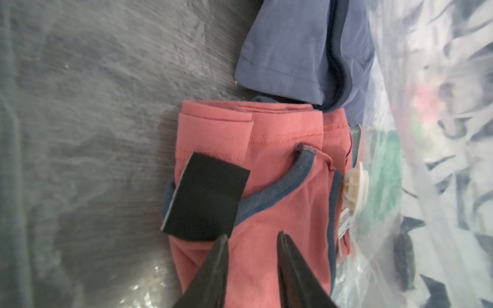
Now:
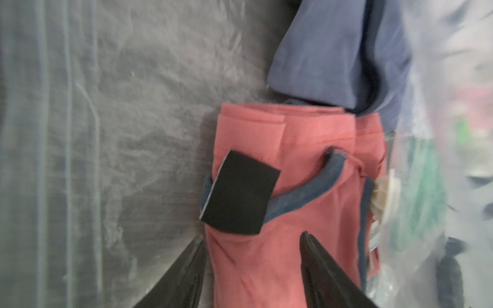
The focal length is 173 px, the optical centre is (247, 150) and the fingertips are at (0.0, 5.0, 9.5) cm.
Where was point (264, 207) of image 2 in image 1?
[234, 209]
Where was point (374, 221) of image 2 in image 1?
[343, 211]
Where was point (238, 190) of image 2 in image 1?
[203, 196]
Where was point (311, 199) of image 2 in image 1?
[283, 196]
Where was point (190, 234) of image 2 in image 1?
[151, 247]
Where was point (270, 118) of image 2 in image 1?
[237, 117]
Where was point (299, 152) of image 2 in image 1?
[269, 150]
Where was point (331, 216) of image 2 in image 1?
[302, 211]
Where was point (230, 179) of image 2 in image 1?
[195, 183]
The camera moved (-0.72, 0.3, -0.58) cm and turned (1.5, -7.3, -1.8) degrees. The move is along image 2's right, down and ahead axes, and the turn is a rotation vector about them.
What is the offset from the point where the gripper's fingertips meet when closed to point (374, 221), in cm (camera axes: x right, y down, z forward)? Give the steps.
Same point in image 1: (343, 211)
Lens distortion: small
Without the rotation = (343, 211) rotated by (-1.5, 7.3, 1.8) degrees = (373, 225)
Shift in y = 225 - 221 = 4 px, too small to triangulate
Estimated depth ≈ 17.7 cm
Right of the camera ≈ 13.0 cm
Down from the camera ≈ 6.8 cm
From the fingertips = (right, down, depth) - fingertips = (13.0, 6.8, 17.7) - (0.0, 5.0, 9.5) = (13.0, 1.8, 8.2) cm
Would closing now pinch that exact spot? no
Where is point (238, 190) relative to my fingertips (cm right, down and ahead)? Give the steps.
Same point in image 1: (203, 196)
Lens distortion: small
Without the rotation = (203, 196) rotated by (-1.5, 7.3, 1.8) degrees = (224, 199)
Shift in x = 224 - 238 = -14 px
Pixels from centre = 224 - 247 = -23 px
Depth = (focal length * move right - pixels from centre * move ahead) / shift = (173 * (-0.72) - (-23) * (-0.58)) / (-14) = (-124.56 - 13.34) / (-14) = -137.9 / (-14) = 9.8 cm
Right of the camera ≈ -0.6 cm
Down from the camera ≈ 2.1 cm
From the fingertips = (right, down, depth) - fingertips = (-0.6, 2.1, 9.8) - (0.0, 5.0, 9.5) = (-0.6, -2.9, 0.3) cm
Would closing now pinch that exact spot? no
